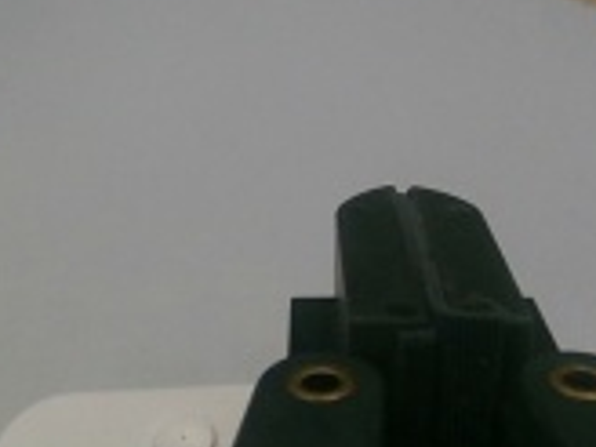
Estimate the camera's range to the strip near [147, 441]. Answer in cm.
19.3cm
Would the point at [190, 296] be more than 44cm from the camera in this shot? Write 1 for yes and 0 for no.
0
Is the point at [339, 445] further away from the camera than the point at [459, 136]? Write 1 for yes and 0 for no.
0
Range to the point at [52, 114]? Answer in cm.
35.6cm
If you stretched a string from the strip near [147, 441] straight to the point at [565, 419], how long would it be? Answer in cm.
14.5cm
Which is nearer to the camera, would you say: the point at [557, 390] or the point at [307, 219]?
The point at [557, 390]
